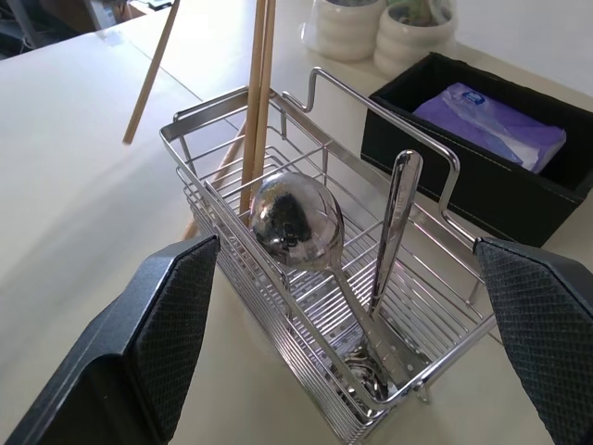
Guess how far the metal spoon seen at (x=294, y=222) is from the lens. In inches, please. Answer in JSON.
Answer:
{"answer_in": 6.7}
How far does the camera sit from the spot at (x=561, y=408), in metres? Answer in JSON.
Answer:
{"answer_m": 0.066}
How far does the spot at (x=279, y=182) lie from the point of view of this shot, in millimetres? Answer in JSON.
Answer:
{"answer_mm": 171}
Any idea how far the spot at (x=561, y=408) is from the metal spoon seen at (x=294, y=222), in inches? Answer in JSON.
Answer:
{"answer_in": 4.7}
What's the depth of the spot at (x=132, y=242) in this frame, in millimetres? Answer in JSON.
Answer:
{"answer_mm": 346}
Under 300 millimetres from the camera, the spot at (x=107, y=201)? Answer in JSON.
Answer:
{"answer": false}
